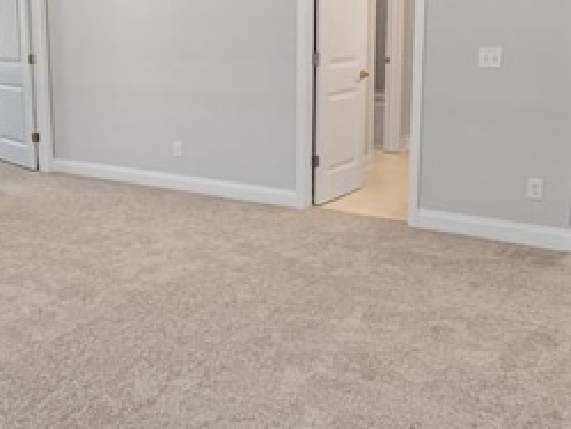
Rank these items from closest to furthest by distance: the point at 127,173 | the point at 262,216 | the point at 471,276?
the point at 471,276
the point at 262,216
the point at 127,173

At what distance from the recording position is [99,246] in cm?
422

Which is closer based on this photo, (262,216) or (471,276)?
(471,276)

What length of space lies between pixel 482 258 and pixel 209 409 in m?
2.23

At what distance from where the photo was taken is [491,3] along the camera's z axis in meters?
4.25

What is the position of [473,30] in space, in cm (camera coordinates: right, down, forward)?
(109, -112, 434)

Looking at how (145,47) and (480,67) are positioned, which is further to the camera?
(145,47)

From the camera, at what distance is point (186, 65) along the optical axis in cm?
534

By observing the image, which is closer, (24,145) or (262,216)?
(262,216)

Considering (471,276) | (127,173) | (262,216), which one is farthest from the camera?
(127,173)

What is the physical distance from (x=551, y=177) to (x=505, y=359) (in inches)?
63.9

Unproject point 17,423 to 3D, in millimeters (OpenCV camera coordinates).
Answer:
(-957, 744, 2375)

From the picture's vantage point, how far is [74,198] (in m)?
5.31

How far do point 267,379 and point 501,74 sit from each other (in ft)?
8.25

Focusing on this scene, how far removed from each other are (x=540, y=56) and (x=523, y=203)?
2.86 ft

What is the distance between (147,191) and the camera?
560cm

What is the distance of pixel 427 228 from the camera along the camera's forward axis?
15.7 feet

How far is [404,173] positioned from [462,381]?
12.1ft

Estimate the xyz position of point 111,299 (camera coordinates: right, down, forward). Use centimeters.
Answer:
(-90, 43, 345)

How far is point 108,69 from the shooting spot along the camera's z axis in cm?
567

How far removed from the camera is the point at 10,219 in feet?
15.4

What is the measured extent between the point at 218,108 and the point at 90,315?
2487 millimetres

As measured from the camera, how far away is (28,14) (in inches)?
226
